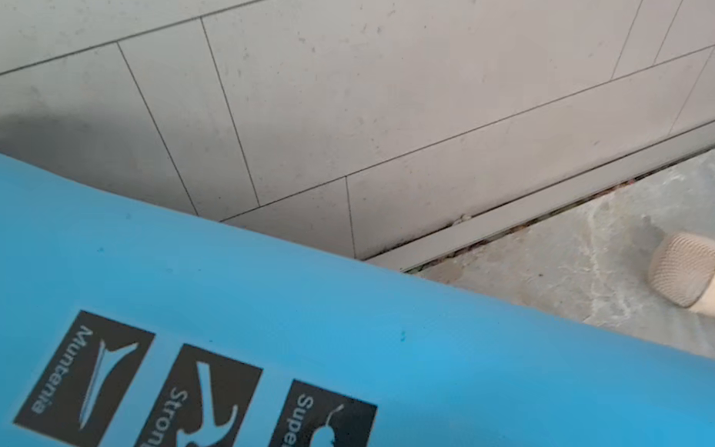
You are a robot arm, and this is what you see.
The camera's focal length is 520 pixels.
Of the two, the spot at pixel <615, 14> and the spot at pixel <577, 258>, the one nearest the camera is the spot at pixel <615, 14>.
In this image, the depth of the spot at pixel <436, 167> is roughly 363mm.
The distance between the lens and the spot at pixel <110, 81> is 239mm.
